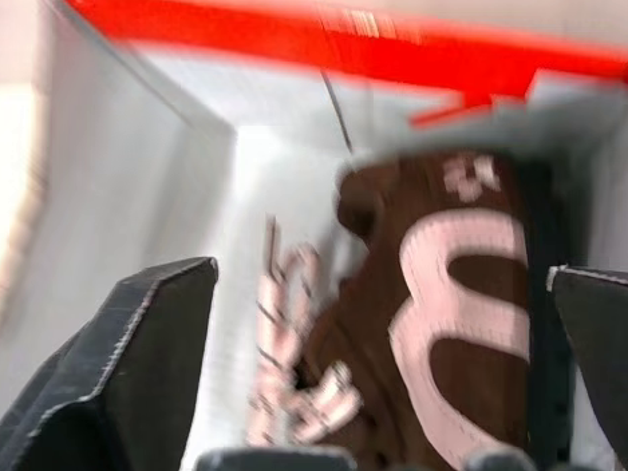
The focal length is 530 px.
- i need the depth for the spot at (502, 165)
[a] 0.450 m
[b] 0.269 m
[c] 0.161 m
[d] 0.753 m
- [c] 0.161 m
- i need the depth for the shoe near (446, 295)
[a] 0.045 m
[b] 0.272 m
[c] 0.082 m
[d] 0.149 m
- [d] 0.149 m
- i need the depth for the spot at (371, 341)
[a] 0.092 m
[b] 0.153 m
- [b] 0.153 m
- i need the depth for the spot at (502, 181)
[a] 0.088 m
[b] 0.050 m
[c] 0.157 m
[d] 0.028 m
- [c] 0.157 m
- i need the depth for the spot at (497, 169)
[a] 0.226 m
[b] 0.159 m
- [b] 0.159 m
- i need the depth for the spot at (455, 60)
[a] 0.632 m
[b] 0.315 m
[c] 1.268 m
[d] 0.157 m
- [d] 0.157 m
